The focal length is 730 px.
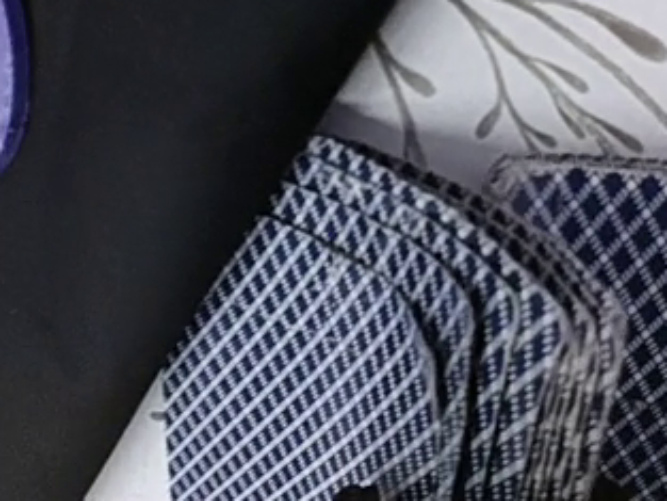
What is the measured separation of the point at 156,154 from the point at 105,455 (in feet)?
0.218

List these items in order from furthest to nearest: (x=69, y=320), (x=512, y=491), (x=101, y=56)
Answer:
1. (x=69, y=320)
2. (x=101, y=56)
3. (x=512, y=491)

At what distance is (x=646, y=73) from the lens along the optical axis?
3.15 inches

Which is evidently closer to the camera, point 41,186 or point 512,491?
point 512,491

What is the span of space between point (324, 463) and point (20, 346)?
0.070m

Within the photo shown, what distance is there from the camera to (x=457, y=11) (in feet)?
0.286

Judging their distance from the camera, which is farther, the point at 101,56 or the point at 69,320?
the point at 69,320

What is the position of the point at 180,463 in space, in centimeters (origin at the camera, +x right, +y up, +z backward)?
(-3.1, -4.2, -13.9)

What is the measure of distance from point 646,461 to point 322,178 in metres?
0.058

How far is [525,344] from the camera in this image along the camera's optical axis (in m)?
0.076

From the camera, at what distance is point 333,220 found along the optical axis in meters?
0.098

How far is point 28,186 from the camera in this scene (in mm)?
124

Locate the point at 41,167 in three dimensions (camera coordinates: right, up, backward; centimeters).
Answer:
(-5.1, 1.3, -12.0)

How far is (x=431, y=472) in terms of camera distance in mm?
87

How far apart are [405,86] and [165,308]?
54 millimetres

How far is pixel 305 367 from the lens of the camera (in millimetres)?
107

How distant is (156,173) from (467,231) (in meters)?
0.050

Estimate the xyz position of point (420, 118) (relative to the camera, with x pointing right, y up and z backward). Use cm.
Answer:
(1.1, 1.7, -9.4)

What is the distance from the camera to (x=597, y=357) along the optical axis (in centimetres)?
7.1

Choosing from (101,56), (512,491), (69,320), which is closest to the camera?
(512,491)

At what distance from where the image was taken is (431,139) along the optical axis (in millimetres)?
95

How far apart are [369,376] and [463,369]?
0.018 metres

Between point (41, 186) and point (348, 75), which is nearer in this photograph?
point (348, 75)
